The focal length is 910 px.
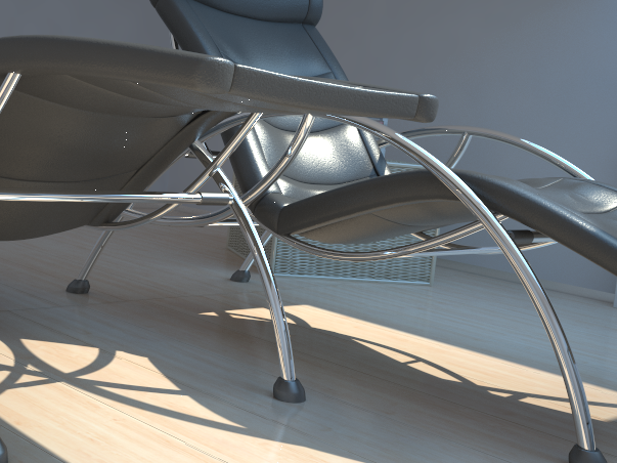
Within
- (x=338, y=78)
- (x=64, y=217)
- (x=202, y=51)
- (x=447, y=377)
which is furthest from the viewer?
(x=338, y=78)

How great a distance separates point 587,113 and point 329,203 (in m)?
2.24

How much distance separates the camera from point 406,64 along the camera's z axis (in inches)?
187

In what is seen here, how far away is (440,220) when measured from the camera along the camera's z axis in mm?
2400

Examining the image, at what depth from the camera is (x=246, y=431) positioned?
1.81 metres

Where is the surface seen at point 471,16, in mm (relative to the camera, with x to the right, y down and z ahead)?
(800, -1058, 4504)

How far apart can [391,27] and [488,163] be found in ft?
3.05

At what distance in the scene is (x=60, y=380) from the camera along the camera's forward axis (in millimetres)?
1978

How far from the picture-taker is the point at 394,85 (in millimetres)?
4801

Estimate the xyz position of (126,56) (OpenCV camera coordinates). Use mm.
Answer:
(-273, -262, 1334)

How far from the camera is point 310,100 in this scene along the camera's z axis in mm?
1445

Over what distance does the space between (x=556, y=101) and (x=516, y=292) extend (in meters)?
0.90

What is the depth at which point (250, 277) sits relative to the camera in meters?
3.52

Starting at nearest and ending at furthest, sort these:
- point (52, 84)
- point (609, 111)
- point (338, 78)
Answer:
point (52, 84)
point (338, 78)
point (609, 111)

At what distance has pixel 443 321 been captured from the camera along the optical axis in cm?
321

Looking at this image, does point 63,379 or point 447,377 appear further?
point 447,377

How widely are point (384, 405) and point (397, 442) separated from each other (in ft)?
0.81

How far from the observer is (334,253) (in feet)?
7.61

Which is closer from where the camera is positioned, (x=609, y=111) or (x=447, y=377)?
(x=447, y=377)

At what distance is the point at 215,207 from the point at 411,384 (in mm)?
3509

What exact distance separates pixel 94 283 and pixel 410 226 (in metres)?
1.21

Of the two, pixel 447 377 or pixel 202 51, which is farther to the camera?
pixel 202 51

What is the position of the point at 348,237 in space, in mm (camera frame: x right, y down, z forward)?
(110, 15, 2547)
